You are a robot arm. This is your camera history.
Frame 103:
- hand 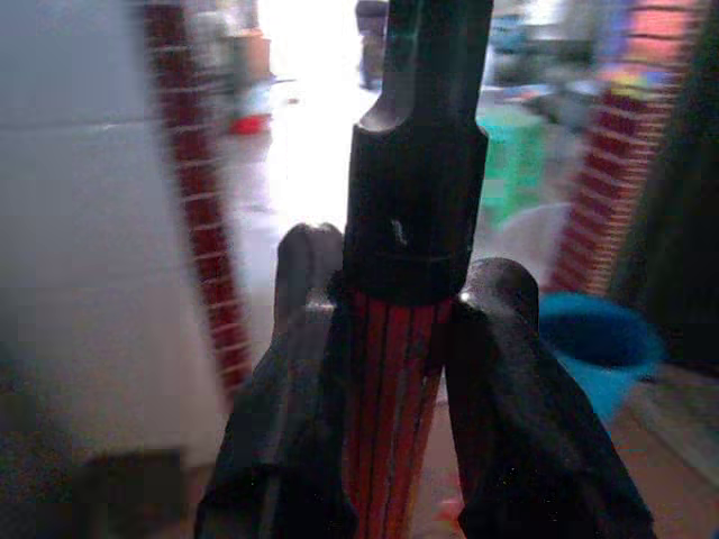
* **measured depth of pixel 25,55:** 518 mm.
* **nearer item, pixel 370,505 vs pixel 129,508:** Pixel 370,505.
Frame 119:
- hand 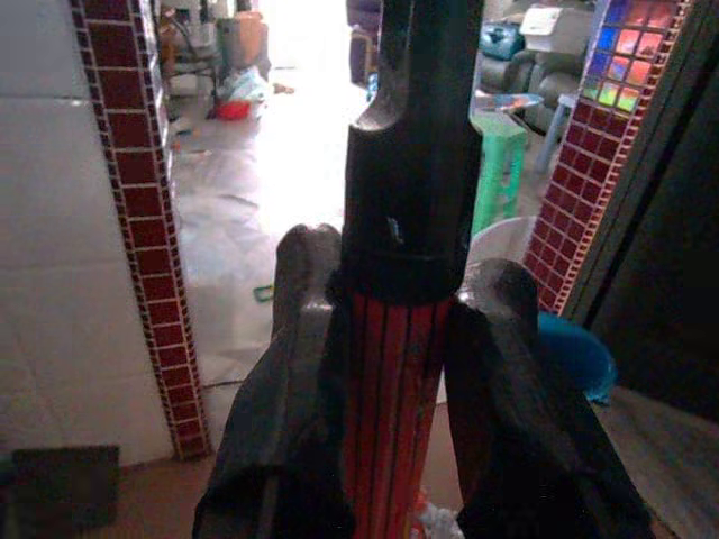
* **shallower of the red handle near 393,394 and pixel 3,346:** The red handle near 393,394.
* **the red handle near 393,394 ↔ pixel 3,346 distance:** 798 mm.
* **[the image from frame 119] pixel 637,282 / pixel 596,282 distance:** 85 mm.
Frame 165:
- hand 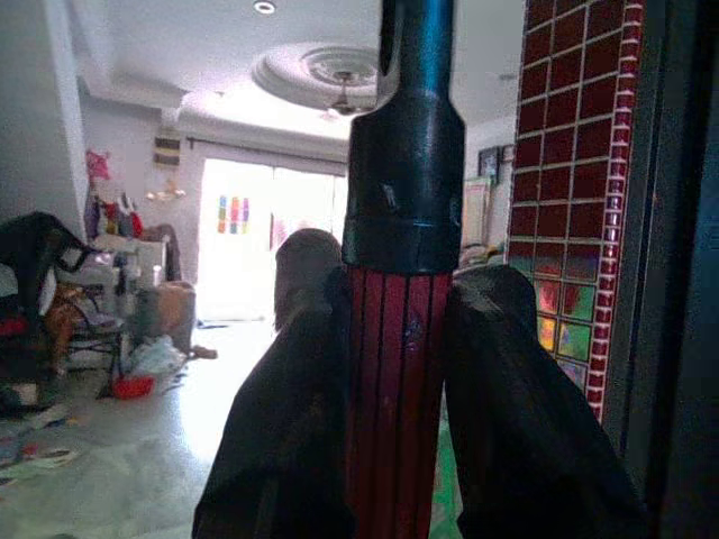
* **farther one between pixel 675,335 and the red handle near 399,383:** Pixel 675,335.
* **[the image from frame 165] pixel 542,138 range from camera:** 540 mm.
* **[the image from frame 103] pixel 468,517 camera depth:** 73 mm.
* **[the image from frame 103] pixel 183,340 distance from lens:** 772 mm.
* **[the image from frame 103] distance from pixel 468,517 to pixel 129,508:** 964 mm.
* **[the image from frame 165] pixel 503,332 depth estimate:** 76 mm.
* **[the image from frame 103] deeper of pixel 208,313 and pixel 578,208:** Pixel 578,208.
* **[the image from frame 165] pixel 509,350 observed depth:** 72 mm.
